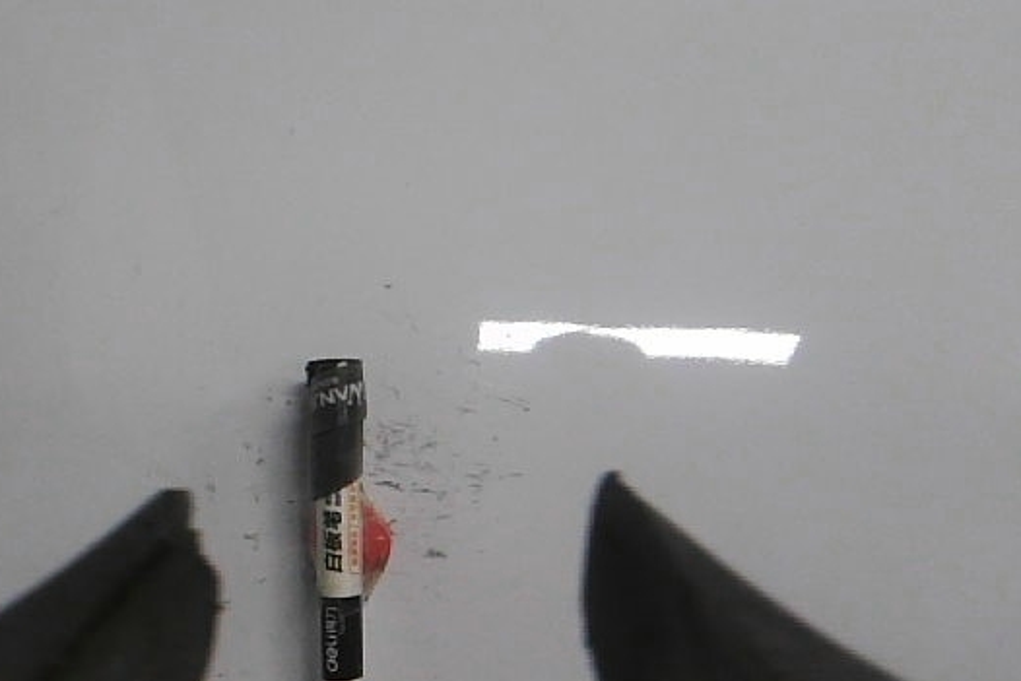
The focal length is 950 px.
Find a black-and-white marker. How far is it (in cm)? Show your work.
Location: (336, 540)
Opposite edges: (315, 563), (362, 561)
Span in the image = √((362 − 315)² + (563 − 561)²) = 47 px
True span ≈ 1.6 cm
Distance from the camera = focal length × true span ÷ span in the image = 950 × 1.6 ÷ 47 = 32.3 cm
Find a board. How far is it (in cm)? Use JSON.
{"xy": [18, 152], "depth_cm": 35.3}
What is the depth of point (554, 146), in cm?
35.5
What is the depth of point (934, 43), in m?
0.36
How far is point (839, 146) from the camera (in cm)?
35.5
